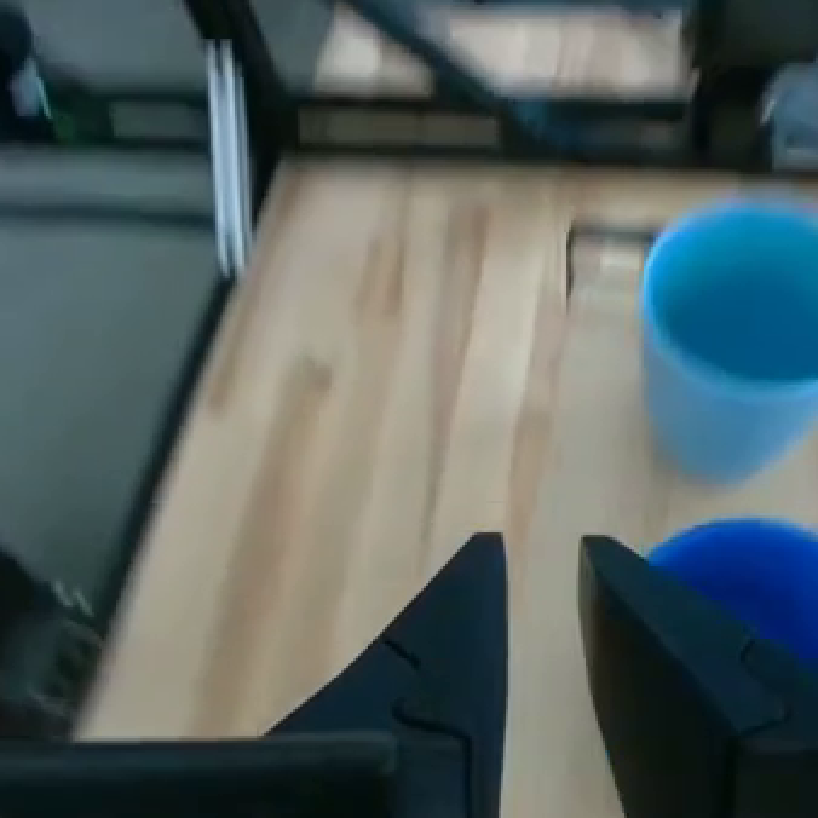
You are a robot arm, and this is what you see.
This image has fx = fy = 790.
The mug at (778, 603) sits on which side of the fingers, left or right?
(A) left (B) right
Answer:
B
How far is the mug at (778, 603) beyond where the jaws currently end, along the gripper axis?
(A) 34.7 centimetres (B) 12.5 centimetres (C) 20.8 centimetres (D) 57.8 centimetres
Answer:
B
